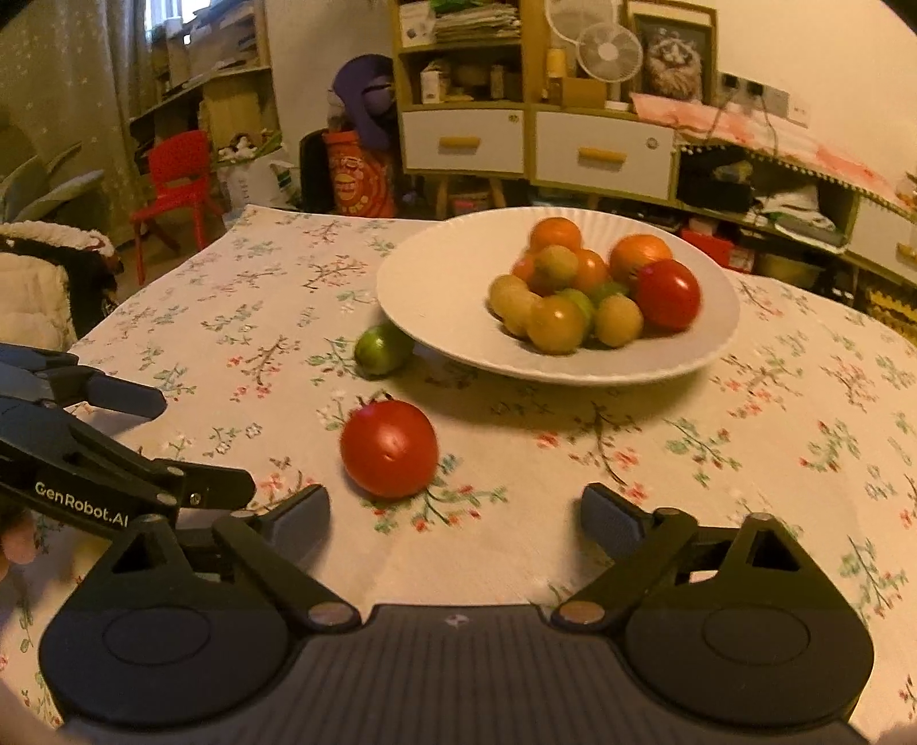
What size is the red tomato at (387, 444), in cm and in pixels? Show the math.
Actual span ≈ 3.8 cm
Edges: (377, 401), (401, 497)
Span in the image = √((401 - 377)² + (497 - 401)²) = 99 px
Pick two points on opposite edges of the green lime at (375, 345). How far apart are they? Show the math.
Actual span ≈ 2.7 cm
Edges: (361, 334), (401, 366)
Span in the image = √((401 - 361)² + (366 - 334)²) = 51 px
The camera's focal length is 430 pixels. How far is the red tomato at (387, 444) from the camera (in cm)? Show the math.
Depth = focal length · actual span / span in the image = 430 · 3.8 / 99 = 16.5 cm
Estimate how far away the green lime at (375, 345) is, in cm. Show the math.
Depth = focal length · actual span / span in the image = 430 · 2.7 / 51 = 22.8 cm
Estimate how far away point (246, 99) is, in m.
1.365
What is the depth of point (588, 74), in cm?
89.1
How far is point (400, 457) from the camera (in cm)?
15.4
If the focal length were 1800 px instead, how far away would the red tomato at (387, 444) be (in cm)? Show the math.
Depth = focal length · actual span / span in the image = 1800 · 3.8 / 99 = 69.1 cm
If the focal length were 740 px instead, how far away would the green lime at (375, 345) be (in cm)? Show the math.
Depth = focal length · actual span / span in the image = 740 · 2.7 / 51 = 39.2 cm
